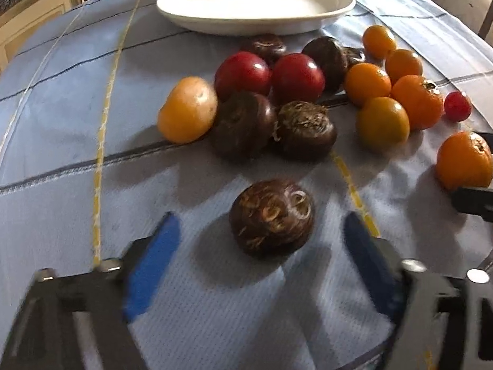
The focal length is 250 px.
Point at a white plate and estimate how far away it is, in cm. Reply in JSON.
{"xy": [238, 2], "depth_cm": 30.4}
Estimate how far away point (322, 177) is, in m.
0.147
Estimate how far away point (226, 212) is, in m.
0.134
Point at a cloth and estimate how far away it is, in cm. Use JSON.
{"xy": [233, 331], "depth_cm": 9.5}
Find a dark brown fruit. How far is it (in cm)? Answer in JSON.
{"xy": [271, 216], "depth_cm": 11.0}
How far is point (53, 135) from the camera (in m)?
0.170
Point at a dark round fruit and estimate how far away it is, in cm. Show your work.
Location: (244, 121)
Opposite edges: (233, 160), (254, 93)
Size in pixels = √((254 - 233)² + (160 - 93)²) = 70 px
Real size ≈ 4.0 cm
Distance from the camera = focal length · real size / size in pixels = 250 · 4.0 / 70 = 14.3 cm
